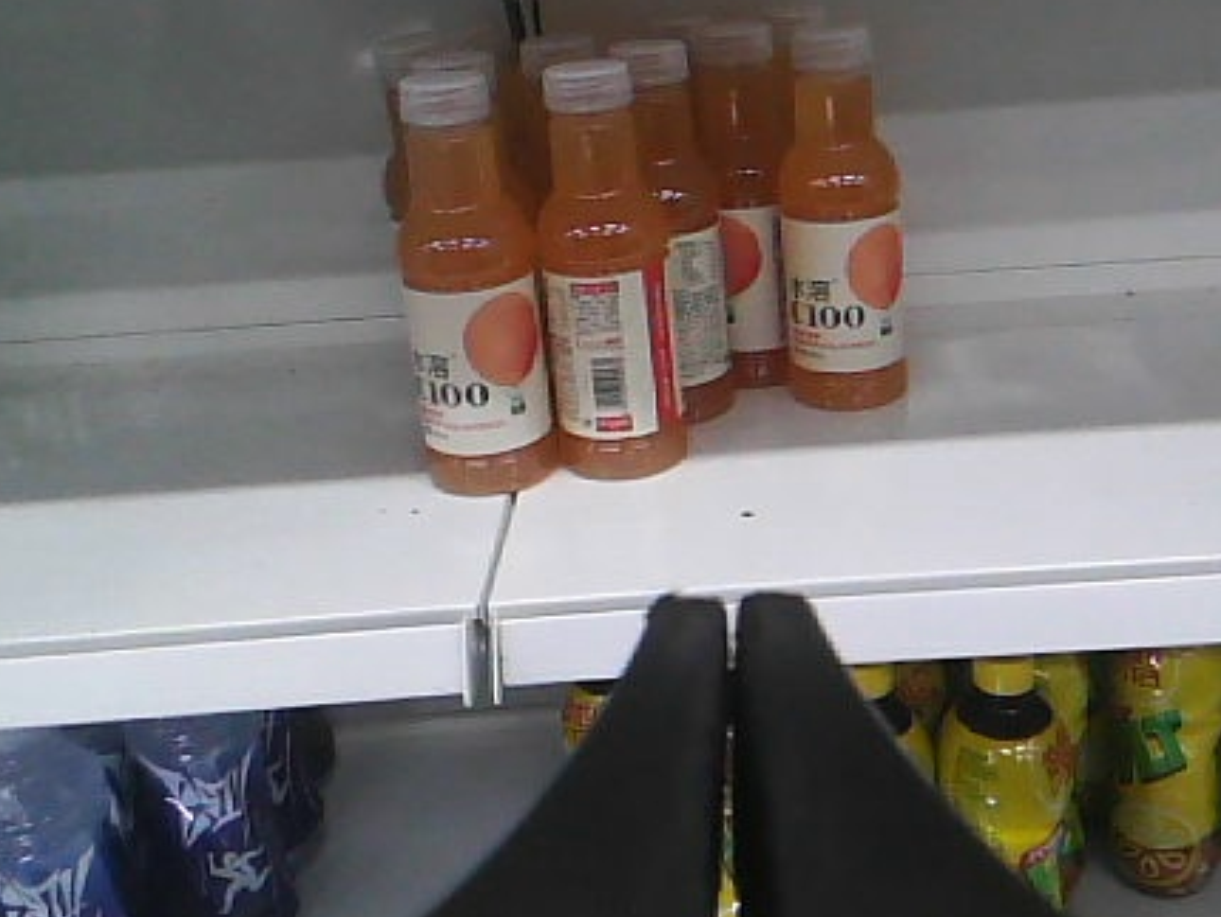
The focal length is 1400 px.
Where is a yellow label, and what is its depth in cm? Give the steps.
Position in the image: (1171, 691)
Edges: (1117, 770), (1219, 770)
Span in pixels = 1219 - 1117 = 102 px
Actual span ≈ 5.5 cm
Depth = focal length · actual span / span in pixels = 1400 · 5.5 / 102 = 75.5 cm
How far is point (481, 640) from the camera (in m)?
0.582
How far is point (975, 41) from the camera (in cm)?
84.0
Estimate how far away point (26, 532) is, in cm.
67.4
